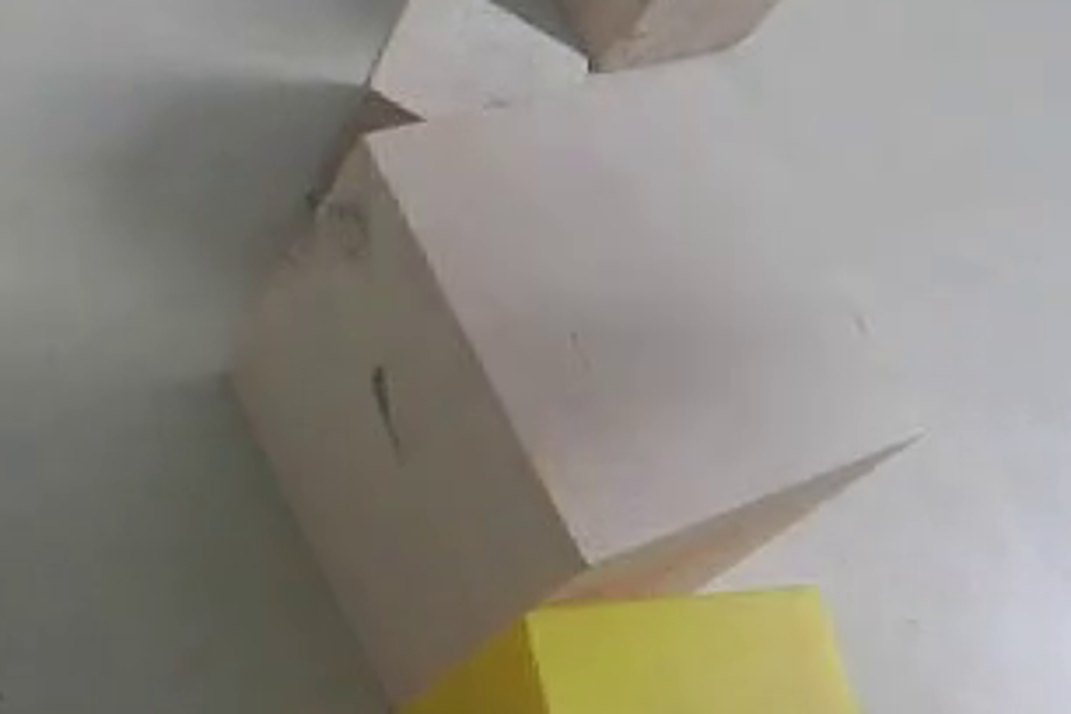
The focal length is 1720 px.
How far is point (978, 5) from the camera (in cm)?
48.6
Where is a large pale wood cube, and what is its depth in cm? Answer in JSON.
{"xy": [561, 358], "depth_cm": 27.7}
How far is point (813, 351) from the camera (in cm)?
29.9
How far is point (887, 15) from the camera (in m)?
0.47
